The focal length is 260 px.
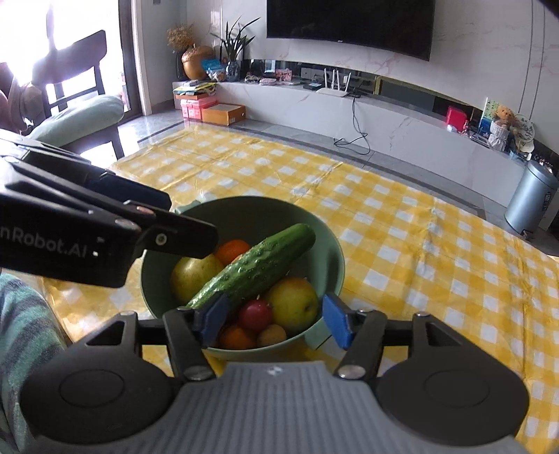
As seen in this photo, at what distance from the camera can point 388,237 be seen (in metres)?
0.385

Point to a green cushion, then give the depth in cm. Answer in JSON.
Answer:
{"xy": [76, 118], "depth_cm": 66.6}

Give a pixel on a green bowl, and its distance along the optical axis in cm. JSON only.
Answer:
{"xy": [244, 216], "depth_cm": 32.2}

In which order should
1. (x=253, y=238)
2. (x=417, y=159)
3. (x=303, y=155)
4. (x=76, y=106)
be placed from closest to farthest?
1. (x=253, y=238)
2. (x=303, y=155)
3. (x=76, y=106)
4. (x=417, y=159)

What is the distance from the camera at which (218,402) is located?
46 millimetres

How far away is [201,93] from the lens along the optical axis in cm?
192.8

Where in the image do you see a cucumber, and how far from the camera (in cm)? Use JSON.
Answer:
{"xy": [259, 266], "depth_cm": 22.8}

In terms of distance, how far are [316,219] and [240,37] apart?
87.45 inches

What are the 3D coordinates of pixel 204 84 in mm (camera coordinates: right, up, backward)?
(-599, 1285, -1910)

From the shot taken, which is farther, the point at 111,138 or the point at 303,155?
the point at 111,138

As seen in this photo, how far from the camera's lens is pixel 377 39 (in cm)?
123.8

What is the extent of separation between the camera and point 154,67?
6.828ft

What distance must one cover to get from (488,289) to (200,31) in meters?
2.815

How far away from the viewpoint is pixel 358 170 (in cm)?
53.9

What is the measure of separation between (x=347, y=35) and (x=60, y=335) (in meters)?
1.976

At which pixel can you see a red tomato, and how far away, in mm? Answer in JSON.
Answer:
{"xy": [255, 314], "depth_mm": 213}

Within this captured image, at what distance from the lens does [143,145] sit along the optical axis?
172.8 centimetres

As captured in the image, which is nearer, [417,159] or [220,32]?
[417,159]

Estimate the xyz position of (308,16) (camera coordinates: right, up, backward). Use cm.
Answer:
(23.5, 153.5, -135.4)

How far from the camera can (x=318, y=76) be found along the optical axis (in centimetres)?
171.0

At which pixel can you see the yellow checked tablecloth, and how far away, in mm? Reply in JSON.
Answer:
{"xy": [436, 251], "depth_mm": 362}

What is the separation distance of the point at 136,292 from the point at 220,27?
2458mm
